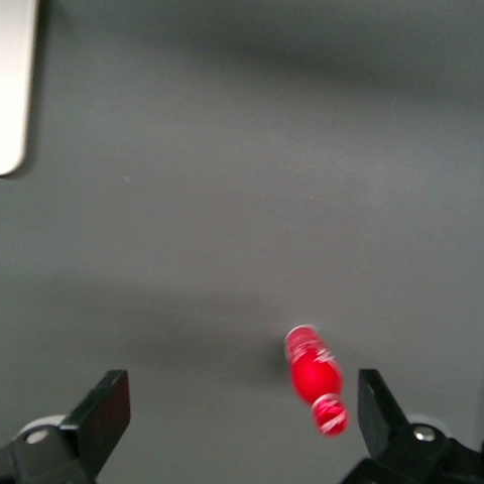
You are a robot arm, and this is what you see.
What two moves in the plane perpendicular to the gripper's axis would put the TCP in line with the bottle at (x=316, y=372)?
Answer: 61 mm right; 104 mm down
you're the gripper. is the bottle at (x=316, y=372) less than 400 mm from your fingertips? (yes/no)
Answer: Yes
